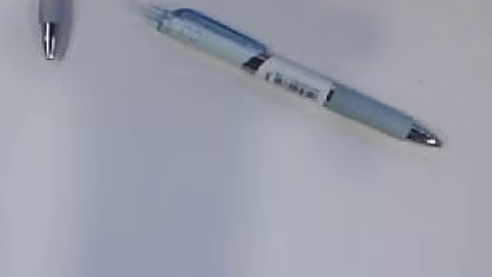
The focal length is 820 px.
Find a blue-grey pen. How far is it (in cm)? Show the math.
Location: (187, 25)
Edge pixels: (147, 7), (441, 145)
Size in pixels = √((441 - 147)² + (145 - 7)²) = 325 px
Actual size ≈ 14.8 cm
Depth = focal length · actual size / size in pixels = 820 · 14.8 / 325 = 37.3 cm
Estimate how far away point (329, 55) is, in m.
0.375
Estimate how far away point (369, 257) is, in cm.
36.9
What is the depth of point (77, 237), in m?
0.371
